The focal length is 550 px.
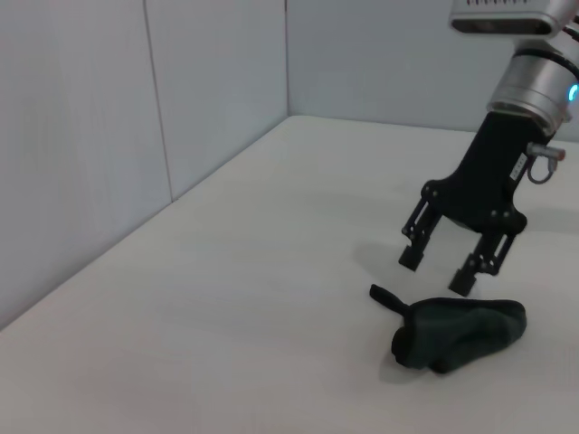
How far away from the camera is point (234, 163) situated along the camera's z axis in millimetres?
843

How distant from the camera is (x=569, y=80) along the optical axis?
444 millimetres

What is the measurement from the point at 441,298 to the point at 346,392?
0.408 feet

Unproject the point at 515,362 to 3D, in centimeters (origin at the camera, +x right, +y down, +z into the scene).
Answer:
(19.1, 11.8, 46.0)

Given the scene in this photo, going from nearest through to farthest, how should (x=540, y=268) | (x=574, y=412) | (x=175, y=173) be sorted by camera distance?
(x=574, y=412) < (x=540, y=268) < (x=175, y=173)

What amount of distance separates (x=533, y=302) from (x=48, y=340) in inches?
17.58

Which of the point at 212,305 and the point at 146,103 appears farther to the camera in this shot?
the point at 146,103

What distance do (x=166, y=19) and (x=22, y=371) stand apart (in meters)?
0.419

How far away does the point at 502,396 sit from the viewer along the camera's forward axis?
427mm

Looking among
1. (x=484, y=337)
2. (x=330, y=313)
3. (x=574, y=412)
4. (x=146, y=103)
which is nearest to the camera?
(x=574, y=412)

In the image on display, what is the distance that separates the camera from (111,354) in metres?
0.472

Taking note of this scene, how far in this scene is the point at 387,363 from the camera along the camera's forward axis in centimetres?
45.9

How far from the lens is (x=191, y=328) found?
1.642ft

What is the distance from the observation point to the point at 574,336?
48.6 cm

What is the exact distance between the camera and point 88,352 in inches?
18.71

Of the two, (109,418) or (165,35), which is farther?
(165,35)

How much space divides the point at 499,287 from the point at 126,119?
43.5cm

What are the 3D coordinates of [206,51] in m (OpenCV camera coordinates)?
(-0.103, -0.227, 0.744)

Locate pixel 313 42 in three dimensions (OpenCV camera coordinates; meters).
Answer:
(0.052, -0.306, 0.959)

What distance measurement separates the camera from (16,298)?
0.525 metres

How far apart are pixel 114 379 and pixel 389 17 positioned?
70.9 cm

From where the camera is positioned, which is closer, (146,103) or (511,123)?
(511,123)

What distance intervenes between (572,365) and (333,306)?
0.204 m
